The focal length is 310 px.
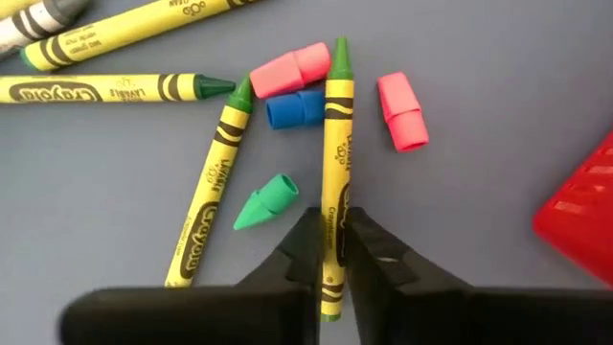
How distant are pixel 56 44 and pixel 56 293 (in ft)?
0.264

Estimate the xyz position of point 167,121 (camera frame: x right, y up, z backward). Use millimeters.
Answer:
(-42, 16, -95)

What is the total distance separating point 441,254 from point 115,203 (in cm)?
10.5

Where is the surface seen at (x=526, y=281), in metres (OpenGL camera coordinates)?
(0.071, -0.034, -0.099)

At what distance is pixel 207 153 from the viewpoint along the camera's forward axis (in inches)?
3.78

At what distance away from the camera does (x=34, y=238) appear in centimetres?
10.2

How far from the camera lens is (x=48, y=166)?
0.098m

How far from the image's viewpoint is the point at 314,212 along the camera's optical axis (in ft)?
0.316

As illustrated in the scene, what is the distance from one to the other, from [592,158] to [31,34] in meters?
0.168

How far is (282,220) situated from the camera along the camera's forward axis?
99 mm

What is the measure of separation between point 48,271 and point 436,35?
5.69 inches

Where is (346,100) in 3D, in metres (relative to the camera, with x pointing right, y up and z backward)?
(0.011, 0.020, -0.084)

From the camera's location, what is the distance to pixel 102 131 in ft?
0.315

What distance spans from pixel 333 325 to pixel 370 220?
4.0 centimetres

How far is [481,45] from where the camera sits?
8.9 centimetres

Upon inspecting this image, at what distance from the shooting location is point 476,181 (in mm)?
95

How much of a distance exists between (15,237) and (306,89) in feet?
0.351

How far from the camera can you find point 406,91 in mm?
85
